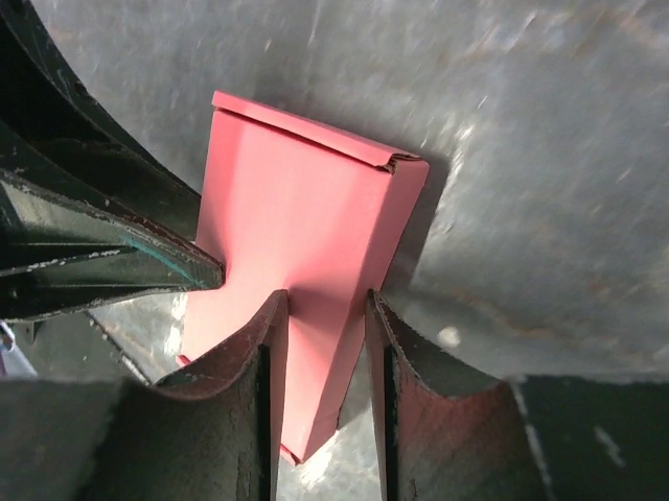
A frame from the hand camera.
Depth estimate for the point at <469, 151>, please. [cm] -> 12.9
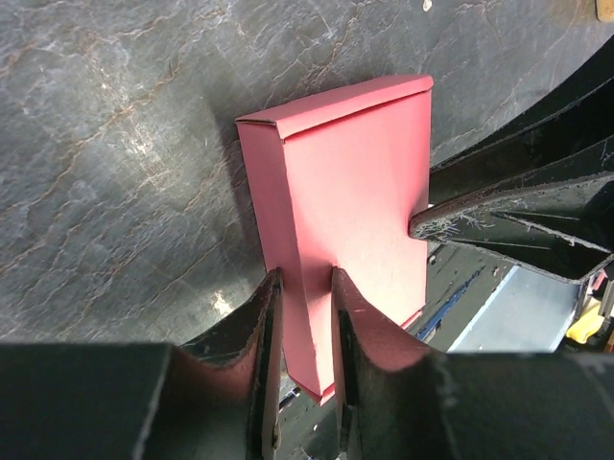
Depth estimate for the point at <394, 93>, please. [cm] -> 13.9
